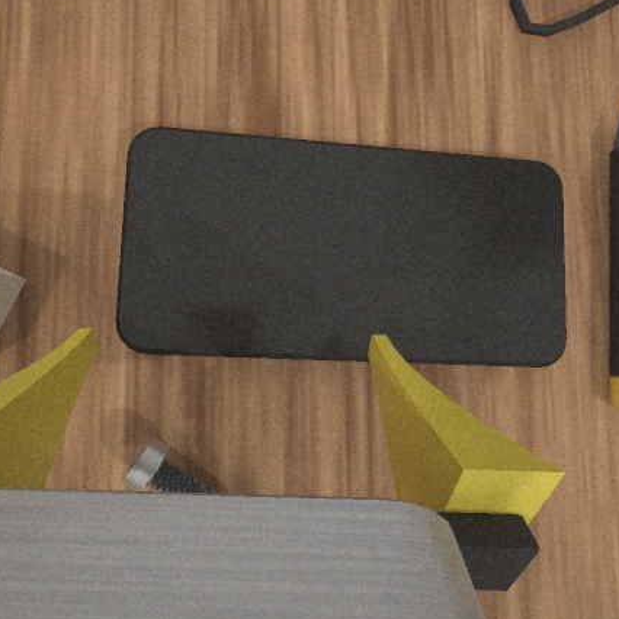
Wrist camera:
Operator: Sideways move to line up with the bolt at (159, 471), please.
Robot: 2.3 centimetres left.
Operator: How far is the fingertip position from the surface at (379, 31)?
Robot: 13.3 centimetres.
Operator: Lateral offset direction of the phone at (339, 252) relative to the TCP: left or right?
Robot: Right.
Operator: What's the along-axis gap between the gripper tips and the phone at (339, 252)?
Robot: 3.3 centimetres.
